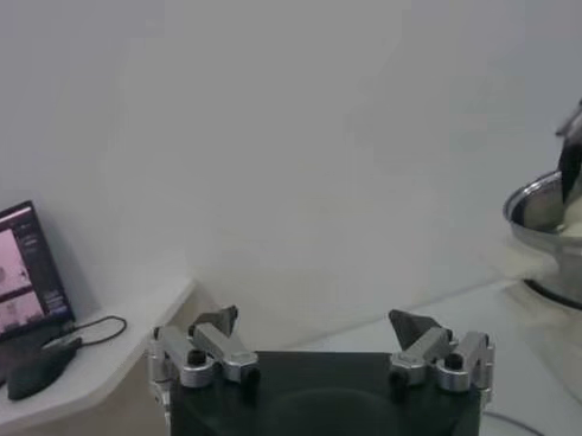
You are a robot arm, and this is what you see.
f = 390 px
Q1. Tell me the distance from the camera to the mouse at column 43, row 370.
A) 37.6 inches
B) 20.5 inches
C) 69.2 inches
A1. B

Q2. Tell me the distance from the camera to the surface at column 359, row 111.
A) 15.4 inches
B) 5.2 inches
C) 26.4 inches
D) 8.9 inches
A2. C

Q3. Tell me the distance from the camera to the surface at column 152, row 233.
A) 8.9 inches
B) 54.3 inches
C) 16.3 inches
D) 29.8 inches
A3. D

Q4. Tell me the distance from the camera to the surface at column 268, row 90.
A) 26.7 inches
B) 5.5 inches
C) 58.5 inches
D) 12.1 inches
A4. A

Q5. Tell me the distance from the camera to the surface at column 68, row 186.
A) 29.5 inches
B) 63.3 inches
C) 13.7 inches
D) 6.4 inches
A5. A

Q6. Tell me the distance from the camera to the surface at column 312, row 283.
A) 52.8 inches
B) 29.4 inches
A6. B

Q7. Any idea how far the surface at column 359, row 111 is from the surface at column 497, row 283?
A) 15.6 inches
B) 9.0 inches
A7. A

Q8. Please verify whether the lens is less than 56 inches from the surface at column 497, row 283.
A) Yes
B) No
A8. A

